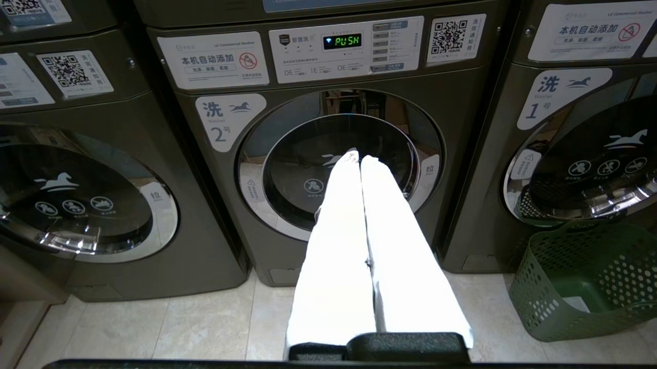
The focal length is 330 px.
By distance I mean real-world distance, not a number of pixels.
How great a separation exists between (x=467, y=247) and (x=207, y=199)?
0.863 metres

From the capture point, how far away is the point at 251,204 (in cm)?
94.8

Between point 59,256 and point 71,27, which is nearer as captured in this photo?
point 71,27

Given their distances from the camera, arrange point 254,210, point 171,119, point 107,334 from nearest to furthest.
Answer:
1. point 171,119
2. point 254,210
3. point 107,334

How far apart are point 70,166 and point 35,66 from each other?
0.277 metres

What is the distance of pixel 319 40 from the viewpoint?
2.019ft

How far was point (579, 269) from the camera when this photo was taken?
1.212 metres

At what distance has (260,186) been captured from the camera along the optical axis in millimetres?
899

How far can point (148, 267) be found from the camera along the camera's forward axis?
1.140 metres

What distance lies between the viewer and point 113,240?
40.84 inches

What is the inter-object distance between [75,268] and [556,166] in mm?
1519

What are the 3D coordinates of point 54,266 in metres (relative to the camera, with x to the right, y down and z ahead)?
(-0.926, 0.266, 1.116)

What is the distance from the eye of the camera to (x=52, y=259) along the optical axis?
1088mm

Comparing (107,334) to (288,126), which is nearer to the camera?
(288,126)

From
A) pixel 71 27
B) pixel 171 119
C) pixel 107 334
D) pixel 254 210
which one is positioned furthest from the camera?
pixel 107 334

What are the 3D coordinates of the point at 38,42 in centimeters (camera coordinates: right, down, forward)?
(-52.2, -26.1, 59.6)

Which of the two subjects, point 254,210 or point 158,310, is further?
point 158,310

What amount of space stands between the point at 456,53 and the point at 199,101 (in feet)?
1.759

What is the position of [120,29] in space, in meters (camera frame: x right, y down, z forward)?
(-0.387, -0.292, 0.614)

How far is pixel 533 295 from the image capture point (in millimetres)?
1040

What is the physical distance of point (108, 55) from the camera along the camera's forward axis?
0.629m

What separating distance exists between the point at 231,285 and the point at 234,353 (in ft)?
0.822

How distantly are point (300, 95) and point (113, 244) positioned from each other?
2.619 ft
